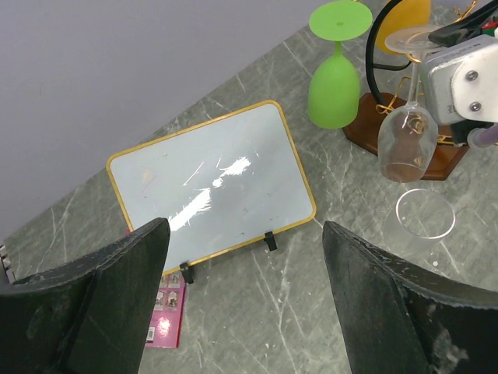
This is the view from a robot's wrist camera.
- Measure the gap from the fingertips to the white board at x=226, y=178. Measure in centimeters. Return JSON.
- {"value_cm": 35.3}
- How far is the fingertip position from the pink booklet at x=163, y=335 in centimeters? Return JSON.
- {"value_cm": 41.6}
